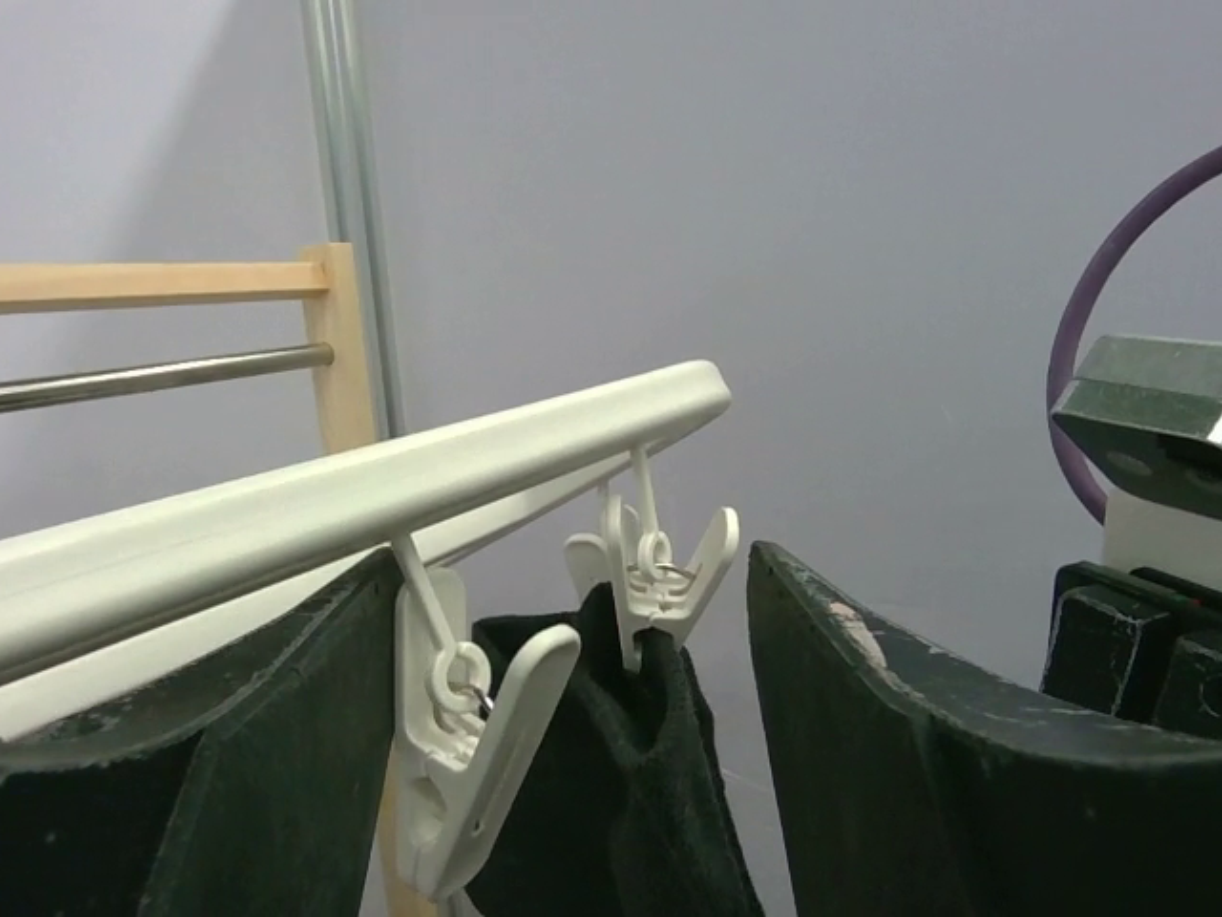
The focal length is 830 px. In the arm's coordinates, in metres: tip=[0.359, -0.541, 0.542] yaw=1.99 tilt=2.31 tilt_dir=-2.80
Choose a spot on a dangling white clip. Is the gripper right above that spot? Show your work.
Dangling white clip: at (464, 755)
Where the gripper would land: (576, 564)
Gap right in the image ≈ -0.022 m
Gap up in the image ≈ -0.014 m
Image right, in the arm's axes = (cos(yaw), sin(yaw)) = (cos(1.99), sin(1.99)) = (-0.407, 0.913)
Image up, in the arm's axes = (-sin(yaw), cos(yaw)) = (-0.913, -0.407)
Move = gap right · image right + gap up · image up = -0.022 · (-0.407, 0.913) + (-0.014) · (-0.913, -0.407) = (0.022, -0.014) m
New position = tip + move = (0.359, -0.541) + (0.022, -0.014) = (0.381, -0.555) m
Length of the move = √(0.022² + (-0.014)²) = 0.026 m
Lined up (within 0.02 m)? 0.026 ≥ 0.02, so no
